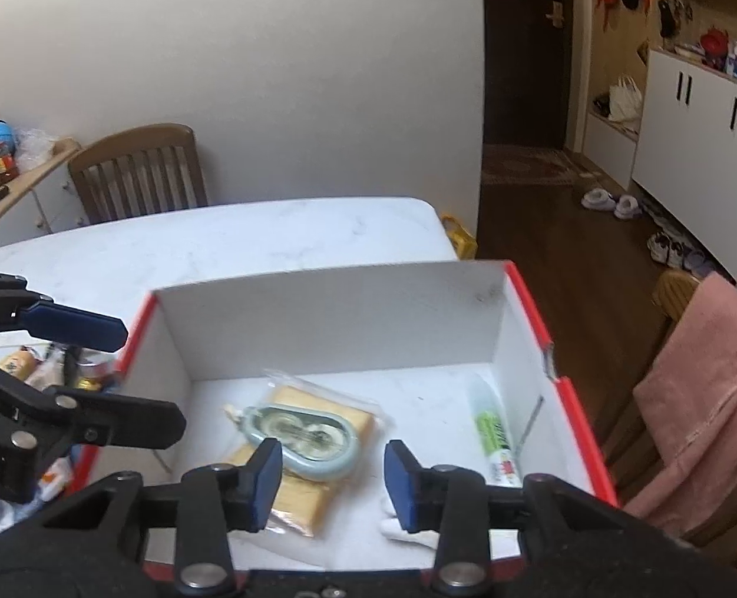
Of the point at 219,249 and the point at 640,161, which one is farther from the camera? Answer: I'd go with the point at 640,161.
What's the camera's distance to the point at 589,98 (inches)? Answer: 99.7 in, roughly.
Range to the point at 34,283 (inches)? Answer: It's 22.0 in away.
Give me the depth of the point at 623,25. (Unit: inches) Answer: 79.2 in, roughly.
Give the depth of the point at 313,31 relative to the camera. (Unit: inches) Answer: It's roughly 42.6 in from the lens.
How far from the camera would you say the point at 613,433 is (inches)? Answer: The camera is 28.1 in from the point at 613,433.
